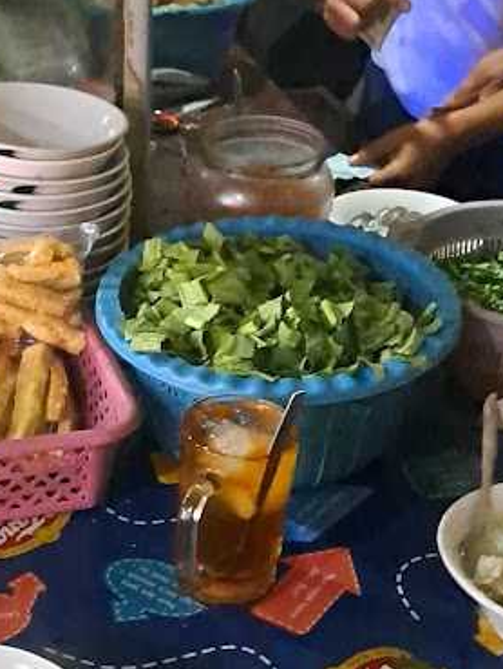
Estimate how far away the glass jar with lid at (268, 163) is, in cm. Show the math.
Edge pixels: (186, 164), (327, 164)
Physical span across the view ≈ 18.8 cm
Span in the image = 327 - 186 = 141 px
Focal length ≈ 1150 px
Distance = focal length · physical span / span in the image = 1150 · 18.8 / 141 = 153.3 cm
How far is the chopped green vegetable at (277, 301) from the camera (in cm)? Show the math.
Edge pixels: (122, 290), (435, 325)
Physical span across the view ≈ 34.1 cm
Span in the image = √((435 - 122)² + (325 - 290)²) = 315 px
Distance = focal length · physical span / span in the image = 1150 · 34.1 / 315 = 124.5 cm
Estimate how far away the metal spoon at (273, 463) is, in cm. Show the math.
Edge pixels: (300, 391), (252, 517)
Physical span across the view ≈ 12.5 cm
Span in the image = √((300 - 252)² + (517 - 391)²) = 135 px
Distance = focal length · physical span / span in the image = 1150 · 12.5 / 135 = 106.5 cm
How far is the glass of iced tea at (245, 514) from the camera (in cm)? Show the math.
Edge pixels: (241, 399), (233, 605)
Physical span across the view ≈ 19.6 cm
Span in the image = √((241 - 233)² + (605 - 399)²) = 206 px
Distance = focal length · physical span / span in the image = 1150 · 19.6 / 206 = 109.4 cm
